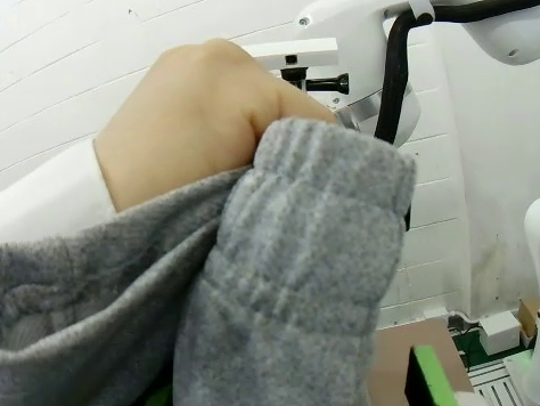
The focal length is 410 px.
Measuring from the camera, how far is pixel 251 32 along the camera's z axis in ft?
5.276

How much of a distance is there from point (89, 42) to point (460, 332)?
84.16 inches

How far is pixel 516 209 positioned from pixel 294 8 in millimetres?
1309

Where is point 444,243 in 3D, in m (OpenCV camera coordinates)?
(0.793, 0.175, 1.746)

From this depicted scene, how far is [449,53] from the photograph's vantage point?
4.900ft

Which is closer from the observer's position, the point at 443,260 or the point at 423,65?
the point at 423,65

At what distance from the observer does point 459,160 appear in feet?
5.310

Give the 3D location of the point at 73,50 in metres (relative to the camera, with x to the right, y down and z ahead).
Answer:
(-0.890, -0.711, 1.655)

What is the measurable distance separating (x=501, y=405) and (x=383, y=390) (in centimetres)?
28.1

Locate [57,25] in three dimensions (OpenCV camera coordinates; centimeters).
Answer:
(-97.9, -84.5, 162.7)

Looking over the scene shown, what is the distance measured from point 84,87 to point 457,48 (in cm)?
161.7

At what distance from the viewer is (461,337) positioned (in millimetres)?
1644

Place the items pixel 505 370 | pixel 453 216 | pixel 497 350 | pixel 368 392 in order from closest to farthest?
pixel 368 392, pixel 505 370, pixel 497 350, pixel 453 216

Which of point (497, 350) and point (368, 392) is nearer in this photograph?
point (368, 392)

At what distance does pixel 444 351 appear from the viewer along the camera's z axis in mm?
709

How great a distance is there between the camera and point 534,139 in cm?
155.8

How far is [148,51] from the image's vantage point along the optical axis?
1.647 meters

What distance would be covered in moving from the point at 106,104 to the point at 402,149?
1299 mm

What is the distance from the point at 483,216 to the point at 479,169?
0.216 meters

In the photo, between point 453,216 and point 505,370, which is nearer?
point 505,370

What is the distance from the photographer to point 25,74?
1691mm

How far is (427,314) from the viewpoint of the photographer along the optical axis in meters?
1.862

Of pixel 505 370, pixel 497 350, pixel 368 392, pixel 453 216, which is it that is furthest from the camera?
pixel 453 216
